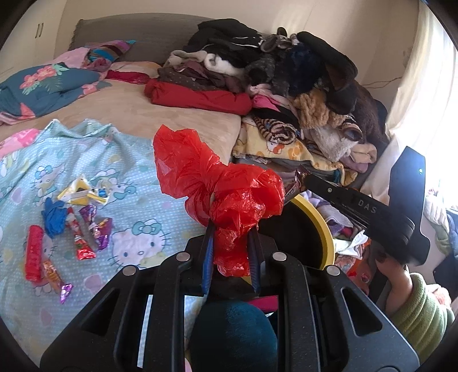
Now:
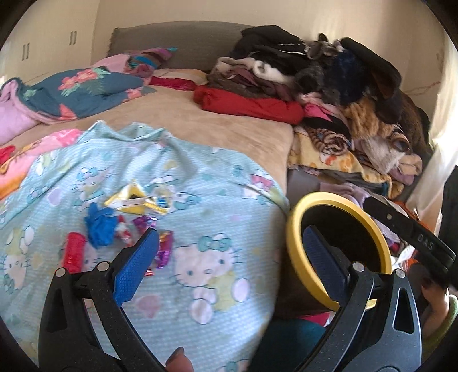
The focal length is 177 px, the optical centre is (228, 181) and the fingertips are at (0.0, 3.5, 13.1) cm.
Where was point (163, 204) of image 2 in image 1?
[103, 194]
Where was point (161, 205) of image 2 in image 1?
[101, 195]
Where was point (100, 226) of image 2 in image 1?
[53, 217]
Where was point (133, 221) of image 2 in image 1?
[79, 212]
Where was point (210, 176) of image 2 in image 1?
[146, 168]
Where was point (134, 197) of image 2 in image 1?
[80, 190]
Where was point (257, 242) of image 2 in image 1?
[186, 226]
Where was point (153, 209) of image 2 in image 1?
[95, 199]
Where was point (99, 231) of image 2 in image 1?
[52, 222]
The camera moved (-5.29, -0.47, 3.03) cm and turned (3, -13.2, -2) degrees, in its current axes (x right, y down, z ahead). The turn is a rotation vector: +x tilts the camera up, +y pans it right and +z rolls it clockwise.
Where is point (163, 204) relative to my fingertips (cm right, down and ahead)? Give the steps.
Same point in image 1: (103, 194)
Lens distortion: too large to triangulate
Depth ≈ 25.5 cm
Right of the camera ≈ -10.1 cm
Down from the camera ≈ 3.4 cm
Offset = (right, down, depth) - fingertips = (-10.1, 3.4, 25.5) - (0.0, 3.5, 13.1) = (-10.1, -0.1, 12.4) cm
Would the fingertips close on that exact spot? no
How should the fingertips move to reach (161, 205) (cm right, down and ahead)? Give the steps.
Same point in image 1: (101, 195)
Lens distortion: too large to triangulate
Depth ≈ 25.2 cm
Right of the camera ≈ -10.2 cm
Down from the camera ≈ 3.5 cm
Offset = (right, down, depth) - fingertips = (-10.2, 3.5, 25.2) - (0.0, 3.5, 13.1) = (-10.2, 0.0, 12.1) cm
Would the fingertips close on that exact spot? no
